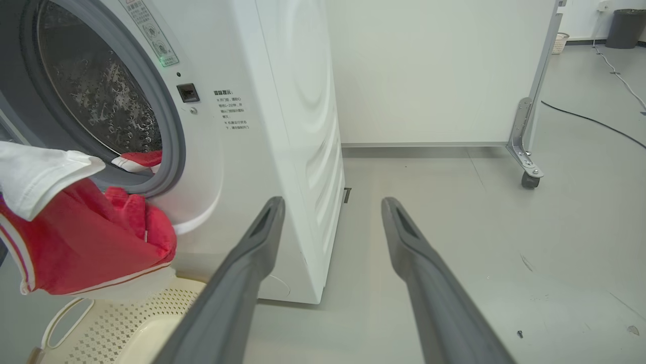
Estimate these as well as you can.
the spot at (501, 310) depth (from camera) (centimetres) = 49
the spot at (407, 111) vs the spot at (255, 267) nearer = spot at (255, 267)
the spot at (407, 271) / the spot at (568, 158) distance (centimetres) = 114
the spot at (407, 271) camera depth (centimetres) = 8
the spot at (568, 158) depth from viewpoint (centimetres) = 83
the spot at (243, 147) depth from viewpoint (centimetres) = 30
